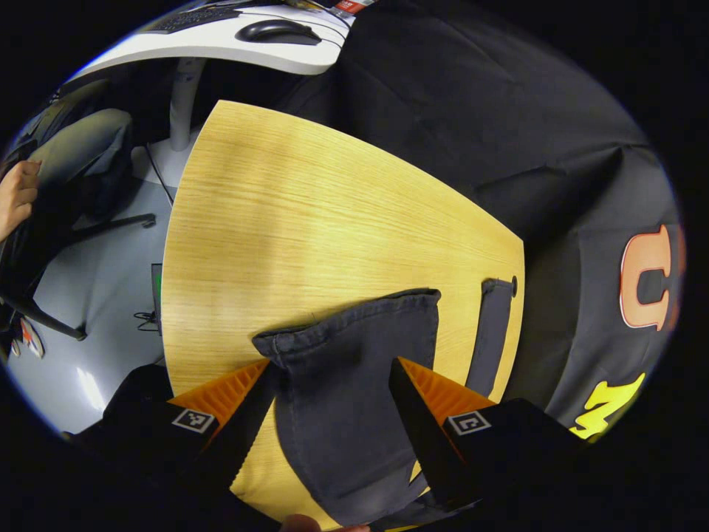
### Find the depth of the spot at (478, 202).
695 mm

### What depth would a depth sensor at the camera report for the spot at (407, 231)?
211 mm

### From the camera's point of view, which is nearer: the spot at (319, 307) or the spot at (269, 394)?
the spot at (269, 394)

